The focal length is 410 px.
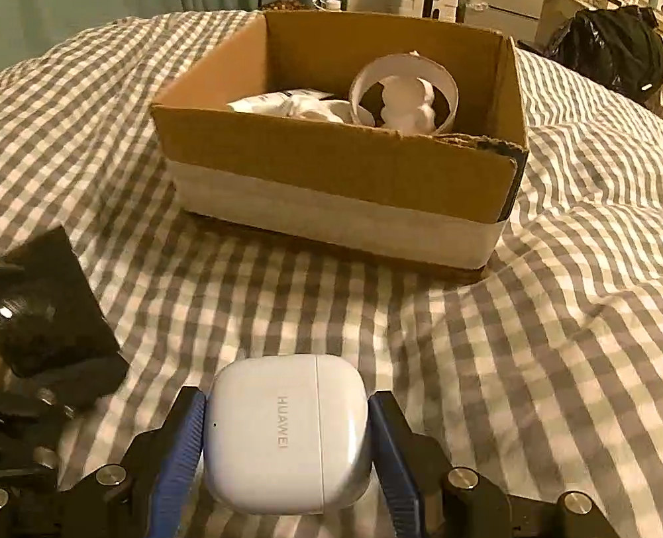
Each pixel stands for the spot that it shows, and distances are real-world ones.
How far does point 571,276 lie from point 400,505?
0.563 feet

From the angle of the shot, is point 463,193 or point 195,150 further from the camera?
point 195,150

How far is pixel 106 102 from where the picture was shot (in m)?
0.34

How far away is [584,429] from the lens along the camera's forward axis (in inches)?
4.65

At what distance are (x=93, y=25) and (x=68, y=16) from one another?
15.4 centimetres

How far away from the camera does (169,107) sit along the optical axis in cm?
21.0

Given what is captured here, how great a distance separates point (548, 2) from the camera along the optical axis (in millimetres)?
1558

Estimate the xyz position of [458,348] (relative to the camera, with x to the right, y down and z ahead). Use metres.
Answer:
(0.063, 0.038, 0.192)

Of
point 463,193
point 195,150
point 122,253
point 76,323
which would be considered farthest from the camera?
point 122,253

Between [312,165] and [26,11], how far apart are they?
3.797 feet

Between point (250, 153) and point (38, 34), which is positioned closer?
point (250, 153)

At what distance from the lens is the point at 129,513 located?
0.196ft

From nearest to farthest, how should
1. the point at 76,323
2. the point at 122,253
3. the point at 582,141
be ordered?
1. the point at 76,323
2. the point at 122,253
3. the point at 582,141

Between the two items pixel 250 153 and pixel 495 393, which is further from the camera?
pixel 250 153

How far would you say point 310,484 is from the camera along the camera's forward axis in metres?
0.09

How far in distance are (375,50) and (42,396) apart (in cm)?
34.4

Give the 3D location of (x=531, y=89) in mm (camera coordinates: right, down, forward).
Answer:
(260, -231, 443)

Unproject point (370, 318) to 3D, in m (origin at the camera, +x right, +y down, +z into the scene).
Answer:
(0.023, 0.029, 0.237)

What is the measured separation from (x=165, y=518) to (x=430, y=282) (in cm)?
21.6

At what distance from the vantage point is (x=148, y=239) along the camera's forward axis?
0.905ft

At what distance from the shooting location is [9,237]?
8.34 inches

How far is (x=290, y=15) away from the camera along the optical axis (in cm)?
31.3

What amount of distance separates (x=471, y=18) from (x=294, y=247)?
187.4cm
